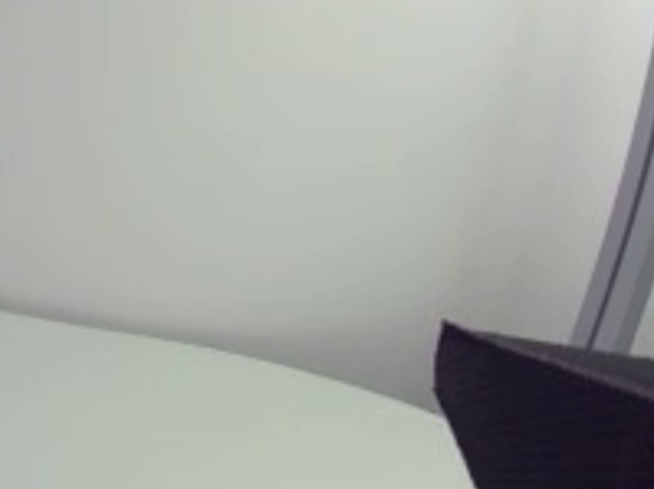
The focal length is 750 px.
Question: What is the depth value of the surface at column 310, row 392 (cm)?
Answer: about 81.8 cm

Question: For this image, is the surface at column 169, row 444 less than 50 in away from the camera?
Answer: yes

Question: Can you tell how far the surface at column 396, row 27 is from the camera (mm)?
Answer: about 835 mm

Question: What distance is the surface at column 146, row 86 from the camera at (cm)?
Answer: about 77.5 cm

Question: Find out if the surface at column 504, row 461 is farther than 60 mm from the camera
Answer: yes

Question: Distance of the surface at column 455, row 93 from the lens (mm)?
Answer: about 880 mm

